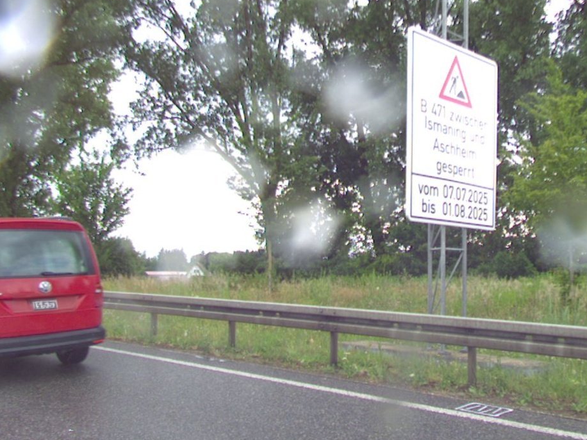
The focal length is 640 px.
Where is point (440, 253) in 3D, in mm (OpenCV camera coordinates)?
(7981, 1774, 34027)

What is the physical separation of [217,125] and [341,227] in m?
12.1

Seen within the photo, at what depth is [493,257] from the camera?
33.6 metres

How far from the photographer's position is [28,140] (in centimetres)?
5759

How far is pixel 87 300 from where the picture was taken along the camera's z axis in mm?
6152

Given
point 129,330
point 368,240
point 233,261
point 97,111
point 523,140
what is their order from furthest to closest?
1. point 97,111
2. point 233,261
3. point 368,240
4. point 523,140
5. point 129,330

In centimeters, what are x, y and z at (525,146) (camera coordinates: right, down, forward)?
(535, -164, 1439)

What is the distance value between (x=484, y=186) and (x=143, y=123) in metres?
41.4

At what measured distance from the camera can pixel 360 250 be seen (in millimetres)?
38908

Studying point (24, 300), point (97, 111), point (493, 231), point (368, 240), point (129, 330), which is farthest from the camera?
point (97, 111)

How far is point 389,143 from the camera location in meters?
35.7

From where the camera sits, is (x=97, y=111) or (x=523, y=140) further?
(x=97, y=111)

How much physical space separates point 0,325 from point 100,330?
33.8 inches

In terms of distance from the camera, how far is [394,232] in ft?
117

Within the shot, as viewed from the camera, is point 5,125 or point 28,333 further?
point 5,125

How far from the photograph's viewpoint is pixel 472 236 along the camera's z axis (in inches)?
1561

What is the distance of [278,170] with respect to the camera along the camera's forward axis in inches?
831

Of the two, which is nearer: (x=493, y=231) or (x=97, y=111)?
(x=493, y=231)

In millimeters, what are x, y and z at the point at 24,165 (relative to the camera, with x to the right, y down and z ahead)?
(-23367, -4572, 58250)

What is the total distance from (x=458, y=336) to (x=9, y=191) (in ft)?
185

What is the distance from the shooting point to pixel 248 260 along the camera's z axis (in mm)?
41964

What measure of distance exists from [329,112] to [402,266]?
1168 centimetres

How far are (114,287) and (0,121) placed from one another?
3787 cm
